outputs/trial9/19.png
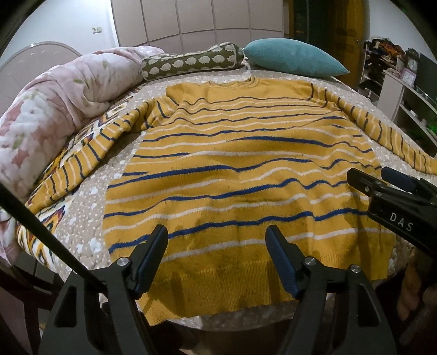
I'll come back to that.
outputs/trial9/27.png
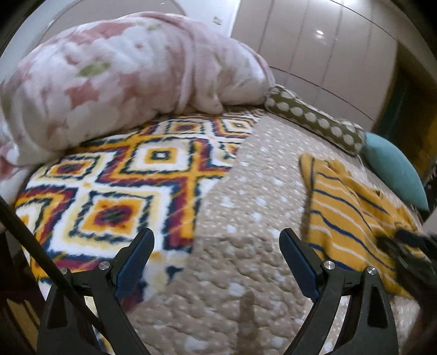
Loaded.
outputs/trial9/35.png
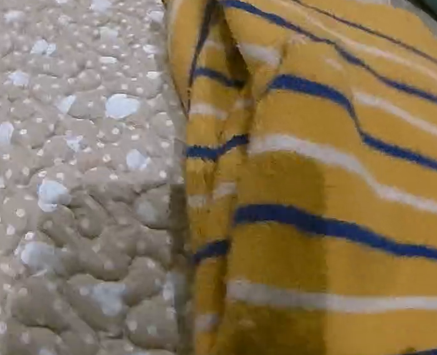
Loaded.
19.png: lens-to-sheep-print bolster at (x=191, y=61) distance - 510 mm
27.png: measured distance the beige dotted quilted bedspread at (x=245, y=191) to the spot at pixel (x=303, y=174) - 134 mm
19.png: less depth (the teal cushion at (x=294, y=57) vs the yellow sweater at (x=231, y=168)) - the yellow sweater
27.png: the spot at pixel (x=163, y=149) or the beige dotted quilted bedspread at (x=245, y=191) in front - the beige dotted quilted bedspread at (x=245, y=191)
